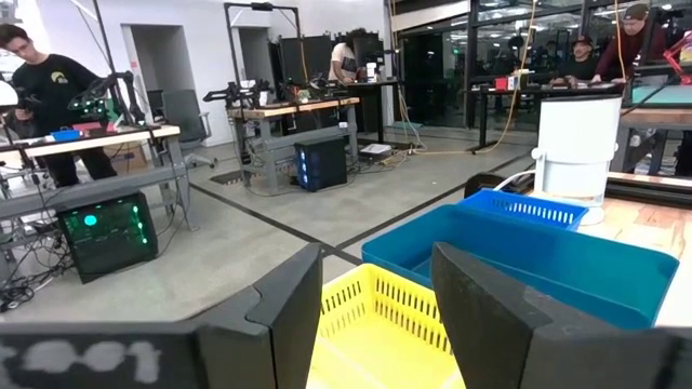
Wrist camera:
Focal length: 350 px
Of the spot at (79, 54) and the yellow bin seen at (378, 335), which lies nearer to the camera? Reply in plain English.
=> the yellow bin seen at (378, 335)
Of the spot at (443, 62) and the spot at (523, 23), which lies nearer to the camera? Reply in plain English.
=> the spot at (523, 23)
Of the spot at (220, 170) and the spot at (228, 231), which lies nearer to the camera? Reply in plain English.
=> the spot at (228, 231)
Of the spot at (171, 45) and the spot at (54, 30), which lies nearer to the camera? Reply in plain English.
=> the spot at (54, 30)
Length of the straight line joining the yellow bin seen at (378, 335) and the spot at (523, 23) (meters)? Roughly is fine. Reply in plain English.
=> About 4.9 m apart.
